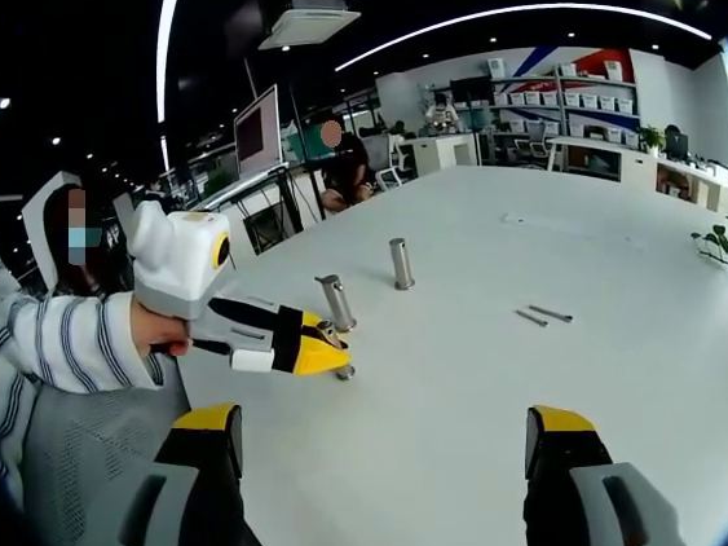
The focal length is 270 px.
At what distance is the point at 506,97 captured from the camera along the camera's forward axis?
4.019m

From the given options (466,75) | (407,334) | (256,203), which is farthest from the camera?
(466,75)

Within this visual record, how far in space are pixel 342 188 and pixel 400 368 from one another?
224.2 centimetres

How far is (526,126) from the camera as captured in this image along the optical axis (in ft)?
13.038

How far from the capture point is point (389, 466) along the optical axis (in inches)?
6.21

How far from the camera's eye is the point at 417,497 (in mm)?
132

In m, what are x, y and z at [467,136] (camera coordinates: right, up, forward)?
(1.499, 2.033, 3.487)

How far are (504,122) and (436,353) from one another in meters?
5.767

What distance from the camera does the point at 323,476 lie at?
15.9cm

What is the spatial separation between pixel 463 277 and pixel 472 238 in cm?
12.7

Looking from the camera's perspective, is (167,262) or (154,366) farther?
(154,366)

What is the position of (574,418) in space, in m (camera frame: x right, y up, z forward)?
(0.080, -0.054, 0.070)

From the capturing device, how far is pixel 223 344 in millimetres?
172

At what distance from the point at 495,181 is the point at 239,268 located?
76.0 centimetres

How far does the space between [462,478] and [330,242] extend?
49.4cm

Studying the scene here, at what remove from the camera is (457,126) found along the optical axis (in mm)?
4057

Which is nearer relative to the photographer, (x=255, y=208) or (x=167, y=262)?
(x=167, y=262)

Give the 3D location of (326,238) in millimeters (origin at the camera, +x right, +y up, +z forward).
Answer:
(-82, 76, 599)

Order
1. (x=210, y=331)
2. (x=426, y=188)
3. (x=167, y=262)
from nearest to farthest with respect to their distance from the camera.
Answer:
(x=167, y=262), (x=210, y=331), (x=426, y=188)

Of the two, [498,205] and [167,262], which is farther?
[498,205]

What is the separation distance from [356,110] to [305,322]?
6.269 m

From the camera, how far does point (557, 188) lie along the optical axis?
608mm

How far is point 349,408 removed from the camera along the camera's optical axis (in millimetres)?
213
